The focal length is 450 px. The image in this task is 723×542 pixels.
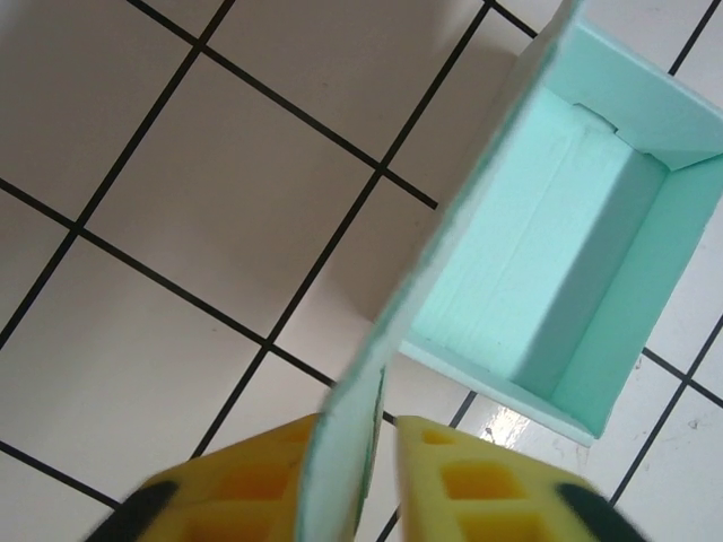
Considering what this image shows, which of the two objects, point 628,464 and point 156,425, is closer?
point 156,425

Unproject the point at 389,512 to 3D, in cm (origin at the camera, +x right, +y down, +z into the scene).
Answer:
(1.5, 11.9, 22.2)

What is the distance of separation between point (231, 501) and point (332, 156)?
175 millimetres

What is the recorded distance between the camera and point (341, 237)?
0.702 ft

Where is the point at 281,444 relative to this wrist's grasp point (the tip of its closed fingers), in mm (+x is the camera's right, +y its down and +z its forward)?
(-15, -5, -17)

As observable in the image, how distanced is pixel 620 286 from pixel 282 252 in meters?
0.171

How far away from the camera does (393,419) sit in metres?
0.220

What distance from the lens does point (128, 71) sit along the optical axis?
199 mm

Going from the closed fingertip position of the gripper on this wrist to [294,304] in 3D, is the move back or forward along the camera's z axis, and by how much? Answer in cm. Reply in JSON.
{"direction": "forward", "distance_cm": 11.9}

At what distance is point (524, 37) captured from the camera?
0.222 m

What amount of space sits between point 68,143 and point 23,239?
4.7cm

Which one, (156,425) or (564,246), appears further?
(564,246)

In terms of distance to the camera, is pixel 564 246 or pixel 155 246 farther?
pixel 564 246

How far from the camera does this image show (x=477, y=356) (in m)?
0.224

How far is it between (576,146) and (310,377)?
17.7 centimetres

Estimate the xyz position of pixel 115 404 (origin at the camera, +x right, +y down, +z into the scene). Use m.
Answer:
(-0.112, 0.060, 0.204)

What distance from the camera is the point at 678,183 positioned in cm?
22.5

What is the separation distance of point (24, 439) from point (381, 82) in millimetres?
232

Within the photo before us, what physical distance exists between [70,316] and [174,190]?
0.074 metres

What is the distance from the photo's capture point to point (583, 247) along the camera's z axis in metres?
0.229

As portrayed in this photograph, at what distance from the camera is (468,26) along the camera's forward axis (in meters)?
0.218

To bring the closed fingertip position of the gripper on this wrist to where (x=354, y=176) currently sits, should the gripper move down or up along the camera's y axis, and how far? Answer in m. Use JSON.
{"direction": "up", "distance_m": 0.080}

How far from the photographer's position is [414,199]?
218 millimetres

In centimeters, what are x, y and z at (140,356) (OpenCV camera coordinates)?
(-10.1, 3.8, 20.4)

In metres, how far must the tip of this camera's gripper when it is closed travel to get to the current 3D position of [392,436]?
0.135
